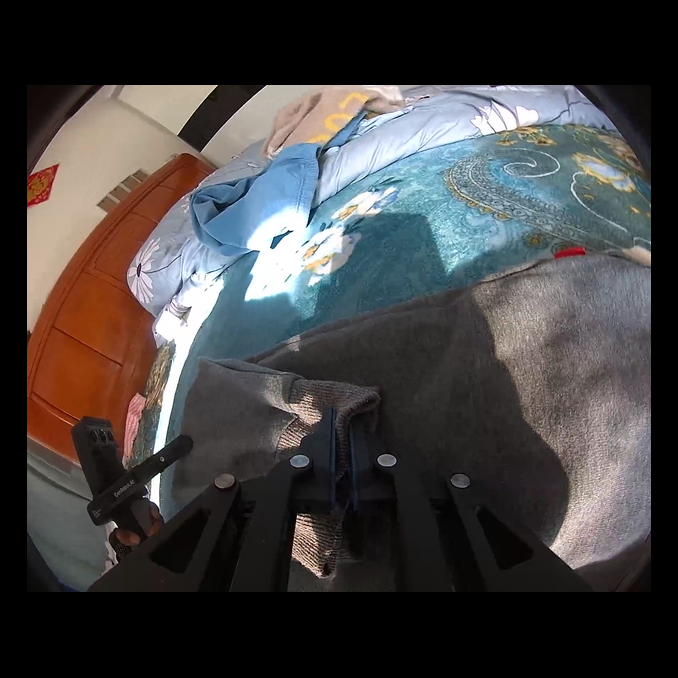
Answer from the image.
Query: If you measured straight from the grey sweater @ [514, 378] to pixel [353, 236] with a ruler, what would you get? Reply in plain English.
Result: Somewhere around 8.4 inches.
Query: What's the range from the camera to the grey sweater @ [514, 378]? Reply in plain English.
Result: The grey sweater @ [514, 378] sits about 3.7 inches away.
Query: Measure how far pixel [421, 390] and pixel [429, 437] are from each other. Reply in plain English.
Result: Around 1.0 inches, point to point.
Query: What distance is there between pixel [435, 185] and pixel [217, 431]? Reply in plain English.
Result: My estimate is 12.7 inches.
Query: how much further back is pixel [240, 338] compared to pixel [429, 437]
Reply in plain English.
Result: Something like 7.6 inches.
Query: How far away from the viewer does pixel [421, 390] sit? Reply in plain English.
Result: Approximately 4.7 inches.
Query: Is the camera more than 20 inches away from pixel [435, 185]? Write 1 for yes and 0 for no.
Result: 0
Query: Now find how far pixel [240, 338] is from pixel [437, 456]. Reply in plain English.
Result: About 10.9 inches.
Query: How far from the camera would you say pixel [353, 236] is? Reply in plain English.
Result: About 9.4 inches from the camera.
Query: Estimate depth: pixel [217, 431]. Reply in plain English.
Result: Close to 7.0 inches.
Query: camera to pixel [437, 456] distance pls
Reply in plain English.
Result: Around 4.1 inches.
